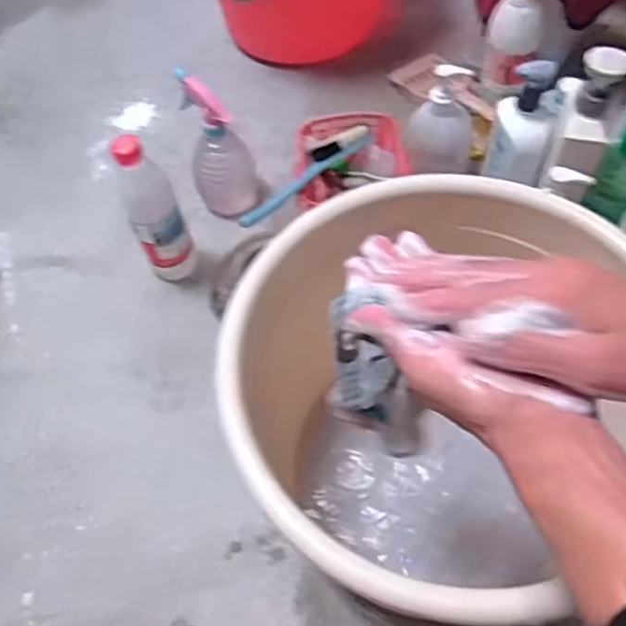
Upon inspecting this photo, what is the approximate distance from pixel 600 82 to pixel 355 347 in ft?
1.722

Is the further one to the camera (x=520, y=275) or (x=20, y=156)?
(x=20, y=156)

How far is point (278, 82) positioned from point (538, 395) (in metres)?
0.866

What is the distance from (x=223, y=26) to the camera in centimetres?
112.6

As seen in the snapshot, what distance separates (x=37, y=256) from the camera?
0.930m

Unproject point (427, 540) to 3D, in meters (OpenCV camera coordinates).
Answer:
(0.104, 0.207, 0.635)

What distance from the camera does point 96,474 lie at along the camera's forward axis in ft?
2.482

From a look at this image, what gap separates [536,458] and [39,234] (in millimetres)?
828

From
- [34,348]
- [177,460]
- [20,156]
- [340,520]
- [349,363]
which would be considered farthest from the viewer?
[20,156]

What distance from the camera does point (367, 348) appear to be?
37.4 centimetres

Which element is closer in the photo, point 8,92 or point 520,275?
point 520,275

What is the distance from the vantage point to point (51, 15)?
120.0 cm

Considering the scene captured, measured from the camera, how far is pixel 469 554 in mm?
625

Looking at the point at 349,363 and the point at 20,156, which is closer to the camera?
the point at 349,363

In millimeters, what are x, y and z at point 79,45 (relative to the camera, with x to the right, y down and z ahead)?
(-403, -462, 1159)

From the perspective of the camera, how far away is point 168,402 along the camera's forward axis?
2.615ft

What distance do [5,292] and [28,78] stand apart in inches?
17.38

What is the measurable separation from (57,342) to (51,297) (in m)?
0.072

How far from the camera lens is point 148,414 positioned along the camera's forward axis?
79.0 cm

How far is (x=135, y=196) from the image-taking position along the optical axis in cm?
78.8

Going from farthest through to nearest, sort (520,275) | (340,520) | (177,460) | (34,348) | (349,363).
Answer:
(34,348), (177,460), (340,520), (349,363), (520,275)

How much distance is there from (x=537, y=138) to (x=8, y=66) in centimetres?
87.9

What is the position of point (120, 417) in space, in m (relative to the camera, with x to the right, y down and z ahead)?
(-0.223, 0.121, 0.788)
